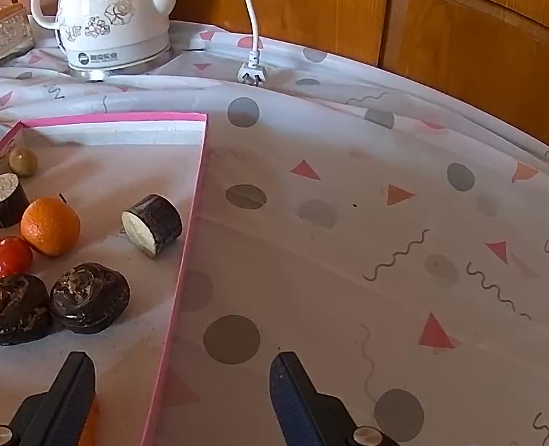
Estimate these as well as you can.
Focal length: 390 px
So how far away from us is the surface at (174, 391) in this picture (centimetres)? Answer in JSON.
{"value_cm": 18.0}
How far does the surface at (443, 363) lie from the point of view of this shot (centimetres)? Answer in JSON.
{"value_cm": 21.7}
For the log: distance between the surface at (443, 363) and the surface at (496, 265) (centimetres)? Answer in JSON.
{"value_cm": 11.8}
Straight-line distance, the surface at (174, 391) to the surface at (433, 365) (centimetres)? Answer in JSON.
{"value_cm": 15.3}
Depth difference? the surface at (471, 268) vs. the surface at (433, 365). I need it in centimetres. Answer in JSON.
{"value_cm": 6.8}
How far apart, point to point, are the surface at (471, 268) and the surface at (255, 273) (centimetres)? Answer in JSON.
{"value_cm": 17.4}
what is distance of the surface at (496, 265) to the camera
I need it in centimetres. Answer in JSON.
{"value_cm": 28.9}
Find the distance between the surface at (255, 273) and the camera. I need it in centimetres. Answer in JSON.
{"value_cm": 24.5}
